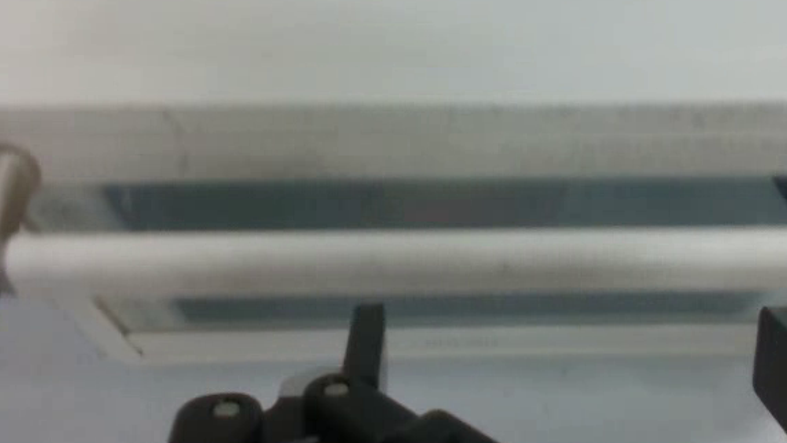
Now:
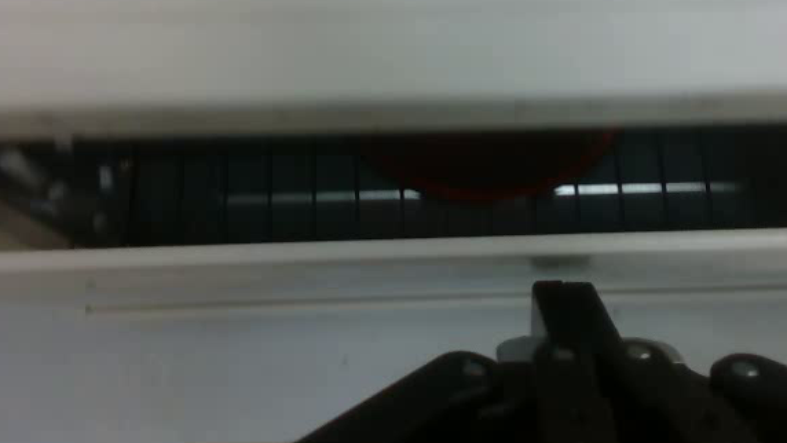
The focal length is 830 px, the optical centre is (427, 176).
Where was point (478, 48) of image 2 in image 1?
[434, 77]
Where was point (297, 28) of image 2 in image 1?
[324, 63]
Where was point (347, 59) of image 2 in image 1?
[354, 82]
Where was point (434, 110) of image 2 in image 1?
[407, 113]
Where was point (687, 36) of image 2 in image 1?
[563, 72]
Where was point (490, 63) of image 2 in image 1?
[442, 85]
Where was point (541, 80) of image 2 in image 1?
[473, 95]
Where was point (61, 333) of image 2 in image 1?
[98, 372]
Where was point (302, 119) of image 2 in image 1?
[324, 118]
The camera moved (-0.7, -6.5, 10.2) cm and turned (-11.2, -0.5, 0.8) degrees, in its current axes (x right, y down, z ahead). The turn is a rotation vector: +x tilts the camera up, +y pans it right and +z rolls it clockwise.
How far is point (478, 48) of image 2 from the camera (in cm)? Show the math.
Match in image 1: (434, 77)
Lens distortion: small
Without the rotation = (434, 77) rotated by (11.2, 0.5, -0.8) degrees = (439, -94)
Disparity in y = -94 - 48 = -142 px
Pixels from centre = -94 - 176 = -270 px
Depth = (focal length · move down - pixels from centre · move ahead) / disparity = (830 · (-6.5) - (-270) · 10.2) / (-142) = (-5395 - (-2754)) / (-142) = -2641 / (-142) = 18.6 cm
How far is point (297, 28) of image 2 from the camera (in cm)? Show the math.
Match in image 1: (324, 63)
Lens distortion: small
Without the rotation = (324, 63) rotated by (11.2, 0.5, -0.8) degrees = (324, -107)
Disparity in y = -107 - 28 = -135 px
Pixels from centre = -107 - 176 = -283 px
Depth = (focal length · move down - pixels from centre · move ahead) / disparity = (830 · (-6.5) - (-283) · 10.2) / (-135) = (-5395 - (-2886.6)) / (-135) = -2508.4 / (-135) = 18.6 cm
